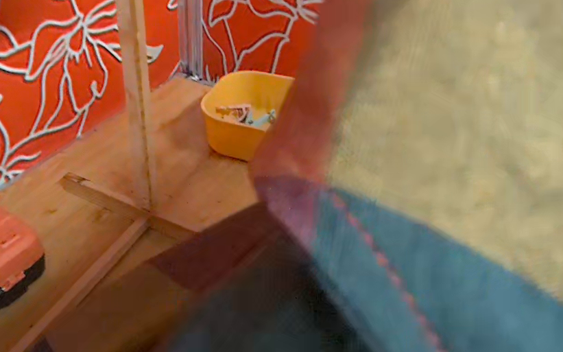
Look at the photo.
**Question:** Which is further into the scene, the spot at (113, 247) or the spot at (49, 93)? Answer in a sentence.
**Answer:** That's the spot at (49, 93).

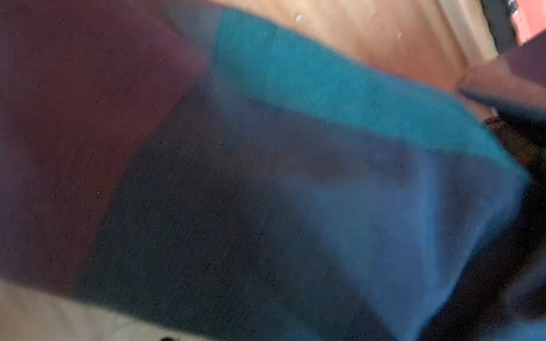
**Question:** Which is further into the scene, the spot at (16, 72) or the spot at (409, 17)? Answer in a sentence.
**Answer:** That's the spot at (409, 17).

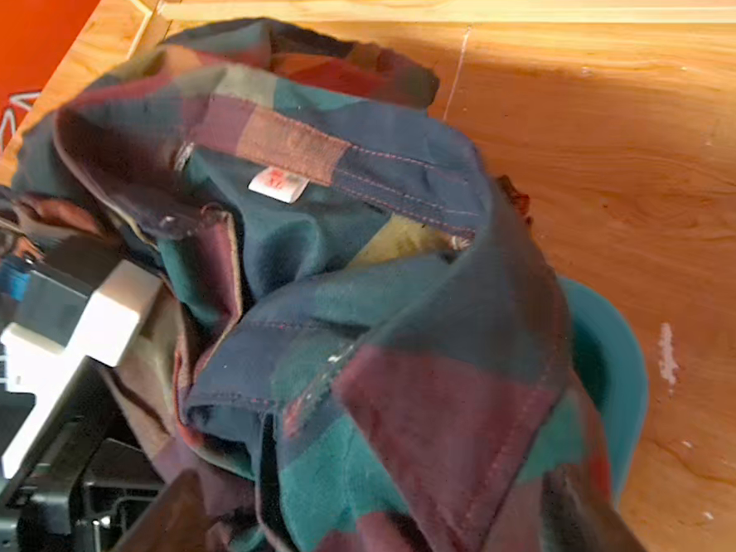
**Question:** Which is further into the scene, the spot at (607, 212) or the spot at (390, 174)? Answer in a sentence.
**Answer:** That's the spot at (607, 212).

